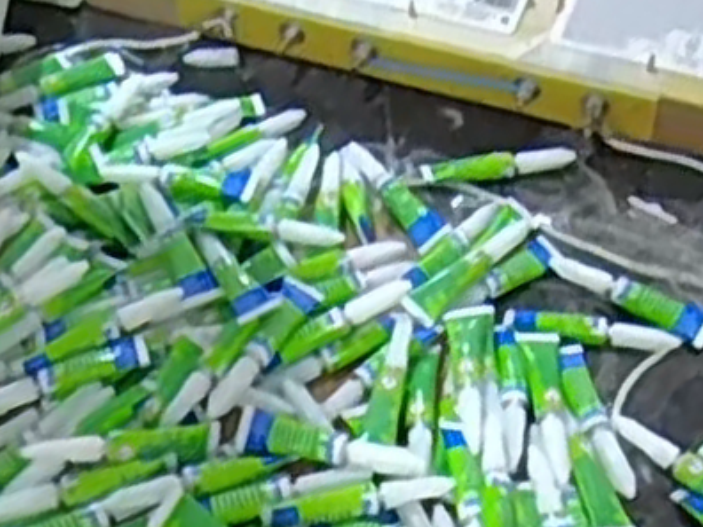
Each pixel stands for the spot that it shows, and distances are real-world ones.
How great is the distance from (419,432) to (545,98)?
0.218m

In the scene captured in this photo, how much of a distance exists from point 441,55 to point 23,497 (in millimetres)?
324

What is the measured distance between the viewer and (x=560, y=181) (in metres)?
0.660

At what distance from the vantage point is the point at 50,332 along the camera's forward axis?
580mm

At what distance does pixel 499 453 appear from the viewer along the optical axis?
0.528 meters

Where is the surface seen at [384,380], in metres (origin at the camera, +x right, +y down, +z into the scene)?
(0.015, 0.052, 0.552)

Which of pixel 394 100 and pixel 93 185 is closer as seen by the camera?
pixel 93 185

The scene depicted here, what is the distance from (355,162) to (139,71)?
0.152 m

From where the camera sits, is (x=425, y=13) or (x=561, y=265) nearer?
(x=561, y=265)

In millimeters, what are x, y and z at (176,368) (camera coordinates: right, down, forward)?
(-78, 46, 553)

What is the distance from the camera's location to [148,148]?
2.160ft

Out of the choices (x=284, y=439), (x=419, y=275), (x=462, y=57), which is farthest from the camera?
(x=462, y=57)

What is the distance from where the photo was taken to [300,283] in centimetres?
58.3

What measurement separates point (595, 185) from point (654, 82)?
0.204 ft

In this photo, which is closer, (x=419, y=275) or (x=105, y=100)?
(x=419, y=275)

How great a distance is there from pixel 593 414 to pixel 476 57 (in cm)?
21.8

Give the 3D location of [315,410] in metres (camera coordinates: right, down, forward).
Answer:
(-0.016, 0.064, 0.545)

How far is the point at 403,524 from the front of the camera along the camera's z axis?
52.1 centimetres

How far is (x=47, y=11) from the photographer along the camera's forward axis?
2.505 ft

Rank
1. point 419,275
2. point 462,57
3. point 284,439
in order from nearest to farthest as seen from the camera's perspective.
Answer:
point 284,439 → point 419,275 → point 462,57

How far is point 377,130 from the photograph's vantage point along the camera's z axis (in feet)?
2.263

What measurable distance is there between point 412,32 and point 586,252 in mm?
159

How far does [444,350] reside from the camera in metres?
0.575
